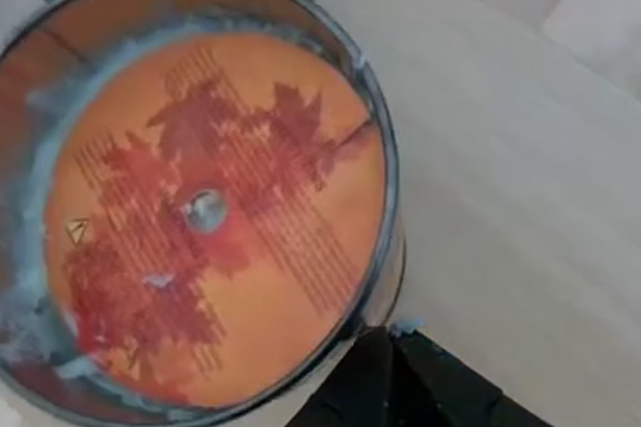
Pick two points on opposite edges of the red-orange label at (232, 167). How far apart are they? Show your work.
Real size ≈ 6.7 cm
Edge pixels: (137, 389), (286, 42)
Size in the image = √((286 − 137)² + (389 − 42)²) = 378 px
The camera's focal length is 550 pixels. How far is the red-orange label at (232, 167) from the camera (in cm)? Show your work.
Distance = focal length × real size ÷ size in the image = 550 × 6.7 ÷ 378 = 9.7 cm
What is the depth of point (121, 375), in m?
0.097
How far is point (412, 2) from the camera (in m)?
0.170
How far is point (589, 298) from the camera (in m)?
0.150
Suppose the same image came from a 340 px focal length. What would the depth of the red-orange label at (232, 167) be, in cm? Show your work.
Distance = focal length × real size ÷ size in the image = 340 × 6.7 ÷ 378 = 6.0 cm
